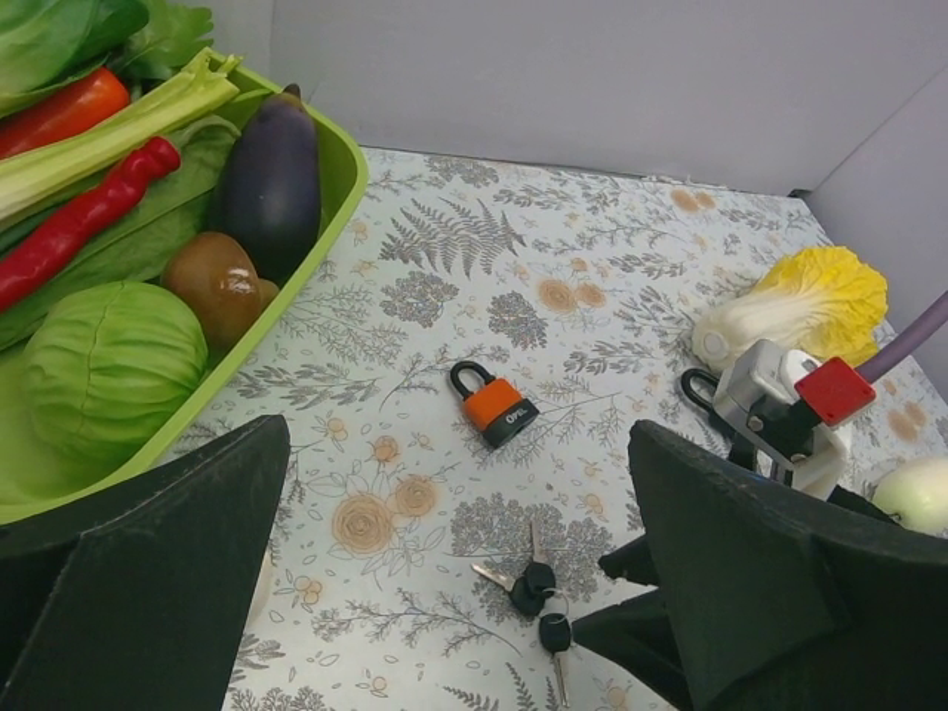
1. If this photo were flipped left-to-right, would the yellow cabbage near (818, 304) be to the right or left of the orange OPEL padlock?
left
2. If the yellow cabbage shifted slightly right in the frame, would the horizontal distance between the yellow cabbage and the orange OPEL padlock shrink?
no
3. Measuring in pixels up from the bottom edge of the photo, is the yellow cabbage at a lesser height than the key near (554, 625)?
no
